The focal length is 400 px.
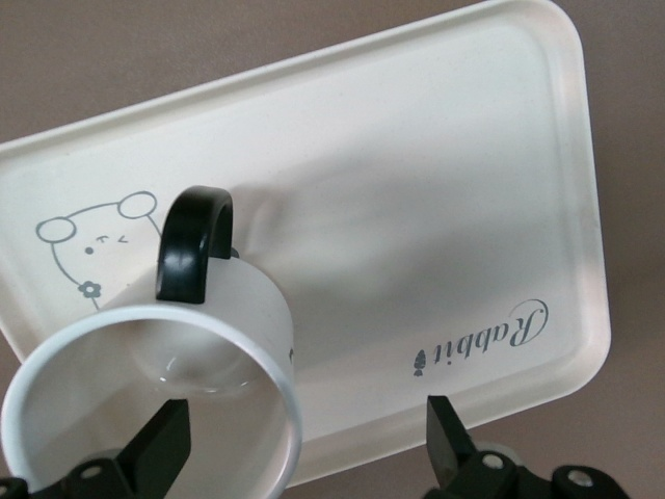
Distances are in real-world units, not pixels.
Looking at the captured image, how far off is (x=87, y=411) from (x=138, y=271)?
70mm

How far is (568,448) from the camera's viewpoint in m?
0.265

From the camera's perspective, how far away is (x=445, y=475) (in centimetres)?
12.0

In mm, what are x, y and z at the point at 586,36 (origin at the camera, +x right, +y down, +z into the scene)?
(124, -107, 197)

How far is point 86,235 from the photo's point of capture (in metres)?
0.196

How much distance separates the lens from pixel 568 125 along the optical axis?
8.06 inches

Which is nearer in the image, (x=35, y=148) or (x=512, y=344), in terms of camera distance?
(x=35, y=148)

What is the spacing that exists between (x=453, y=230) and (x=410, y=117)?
6.3cm

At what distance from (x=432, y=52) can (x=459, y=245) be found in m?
0.098

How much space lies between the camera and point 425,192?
209 mm

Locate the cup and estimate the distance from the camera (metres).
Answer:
[156, 384], 0.207 metres

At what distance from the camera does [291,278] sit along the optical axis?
0.213 meters

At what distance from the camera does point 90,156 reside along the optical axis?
0.187 metres

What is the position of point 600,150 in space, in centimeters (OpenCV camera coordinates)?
(14.1, -5.5, 21.4)

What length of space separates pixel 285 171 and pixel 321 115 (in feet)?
0.104

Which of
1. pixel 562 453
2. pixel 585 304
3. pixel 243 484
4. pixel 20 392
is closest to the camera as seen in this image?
pixel 20 392

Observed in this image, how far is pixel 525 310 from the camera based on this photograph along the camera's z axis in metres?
0.234

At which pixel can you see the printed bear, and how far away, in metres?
(89,244), 0.198 metres

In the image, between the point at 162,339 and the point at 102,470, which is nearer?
the point at 102,470
